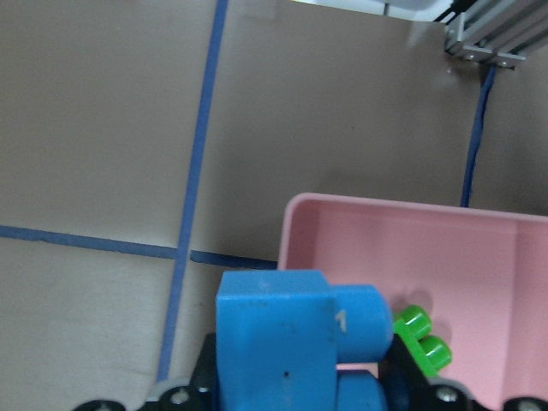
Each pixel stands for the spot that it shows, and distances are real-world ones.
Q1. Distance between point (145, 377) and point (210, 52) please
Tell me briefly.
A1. The estimated distance from point (210, 52) to point (145, 377) is 11.5 in.

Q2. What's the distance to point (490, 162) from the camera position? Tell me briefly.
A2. Point (490, 162) is at a depth of 14.3 in.

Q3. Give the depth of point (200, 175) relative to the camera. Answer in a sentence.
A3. In this image, the depth of point (200, 175) is roughly 13.8 in.

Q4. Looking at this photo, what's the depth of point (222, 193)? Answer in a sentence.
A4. Relative to the camera, point (222, 193) sits at a depth of 13.9 in.

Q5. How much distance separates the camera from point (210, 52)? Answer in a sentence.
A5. In this image, the depth of point (210, 52) is roughly 13.9 in.

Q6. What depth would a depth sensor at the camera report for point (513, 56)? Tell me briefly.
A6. The camera's distance to point (513, 56) comes out to 13.3 in.

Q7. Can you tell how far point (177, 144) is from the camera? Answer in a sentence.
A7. The estimated depth of point (177, 144) from the camera is 13.8 in.

